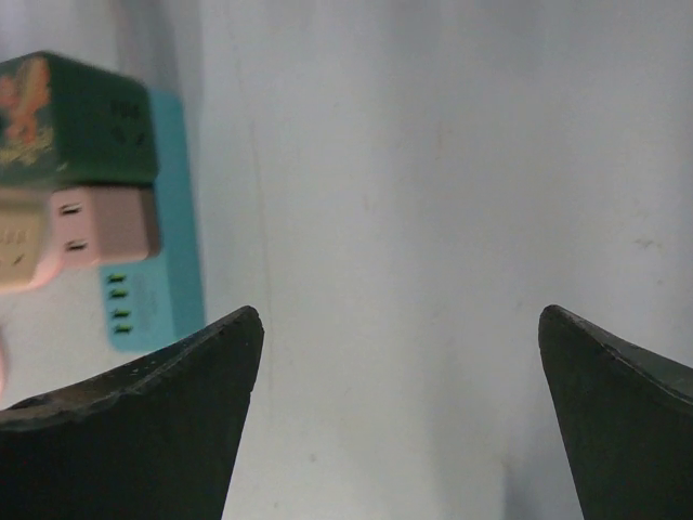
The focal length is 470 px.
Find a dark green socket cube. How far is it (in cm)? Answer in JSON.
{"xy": [63, 113], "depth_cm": 20.8}
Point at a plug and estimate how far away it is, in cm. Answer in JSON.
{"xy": [104, 216], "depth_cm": 23.3}
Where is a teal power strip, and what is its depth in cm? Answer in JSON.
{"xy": [152, 287], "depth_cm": 27.5}
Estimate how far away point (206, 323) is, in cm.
30.3
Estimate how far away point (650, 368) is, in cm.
9.1
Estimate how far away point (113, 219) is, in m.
0.237
